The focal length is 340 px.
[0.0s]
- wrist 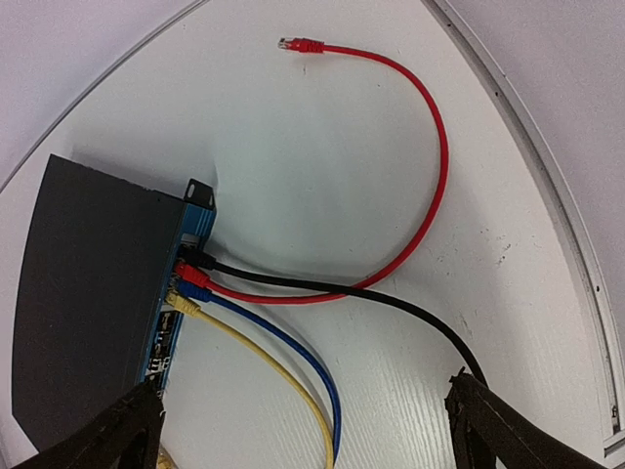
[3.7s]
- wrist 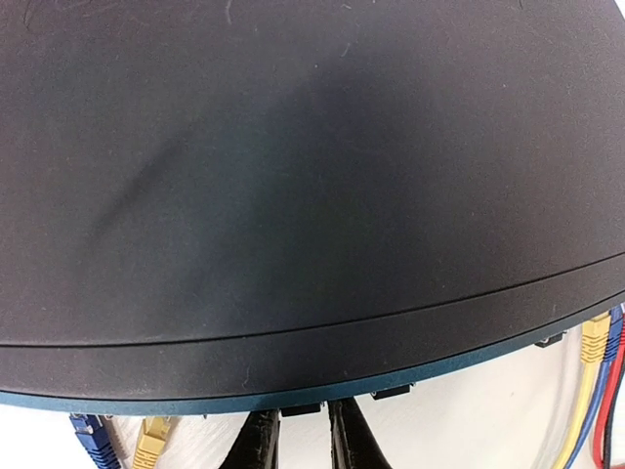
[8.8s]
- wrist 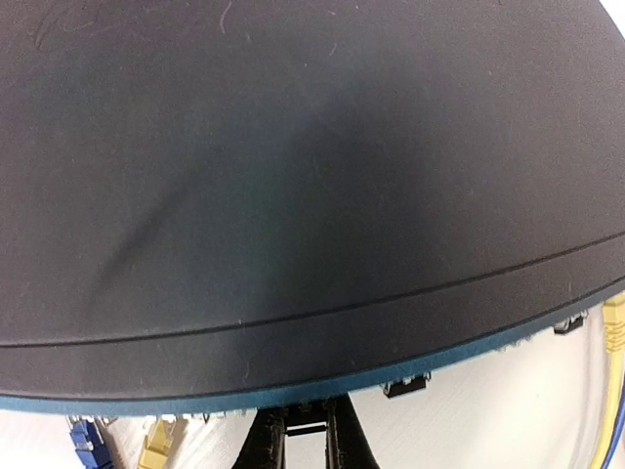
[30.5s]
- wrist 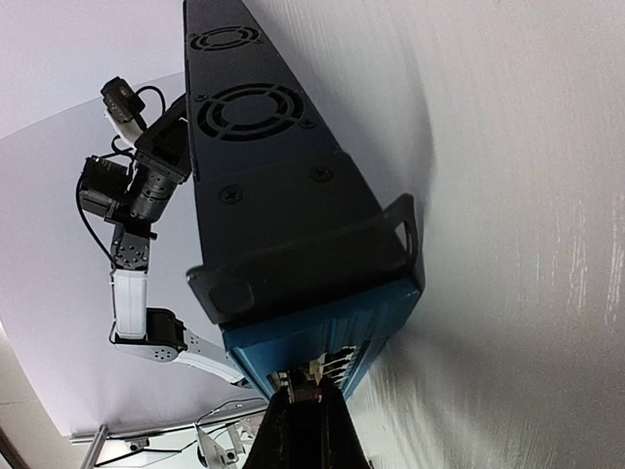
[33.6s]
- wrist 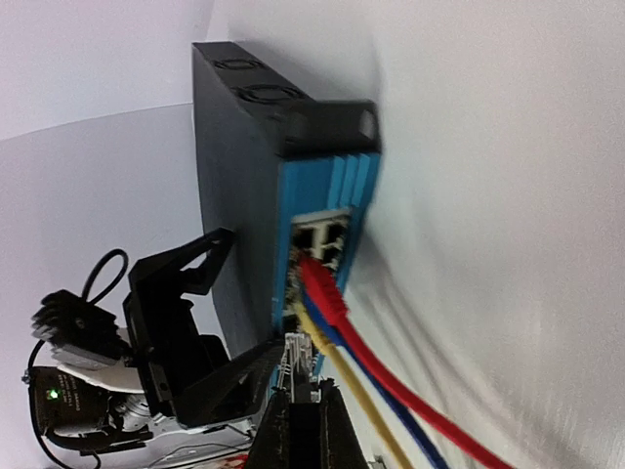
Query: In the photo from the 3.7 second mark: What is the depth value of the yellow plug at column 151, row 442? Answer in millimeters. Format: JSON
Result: {"result_mm": 100}
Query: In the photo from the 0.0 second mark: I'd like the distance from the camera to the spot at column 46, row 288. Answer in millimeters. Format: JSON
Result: {"result_mm": 328}
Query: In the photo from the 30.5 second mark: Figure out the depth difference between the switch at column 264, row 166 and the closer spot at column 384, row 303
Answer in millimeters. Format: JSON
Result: {"result_mm": 20}
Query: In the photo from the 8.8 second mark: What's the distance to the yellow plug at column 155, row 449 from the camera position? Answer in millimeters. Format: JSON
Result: {"result_mm": 93}
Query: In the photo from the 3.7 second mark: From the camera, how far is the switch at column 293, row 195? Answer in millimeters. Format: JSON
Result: {"result_mm": 83}
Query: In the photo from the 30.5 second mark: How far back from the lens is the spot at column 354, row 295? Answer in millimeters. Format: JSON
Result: {"result_mm": 74}
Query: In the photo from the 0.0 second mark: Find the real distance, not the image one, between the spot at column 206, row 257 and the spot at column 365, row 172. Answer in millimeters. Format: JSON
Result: {"result_mm": 146}
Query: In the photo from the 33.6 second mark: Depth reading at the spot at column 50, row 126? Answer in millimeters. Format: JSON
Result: {"result_mm": 704}
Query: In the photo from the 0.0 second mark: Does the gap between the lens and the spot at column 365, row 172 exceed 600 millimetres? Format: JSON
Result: {"result": false}
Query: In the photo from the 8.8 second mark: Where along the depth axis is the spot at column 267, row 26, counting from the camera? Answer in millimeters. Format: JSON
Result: {"result_mm": 92}
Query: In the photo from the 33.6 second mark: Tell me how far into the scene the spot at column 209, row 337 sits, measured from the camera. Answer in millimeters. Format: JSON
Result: {"result_mm": 246}
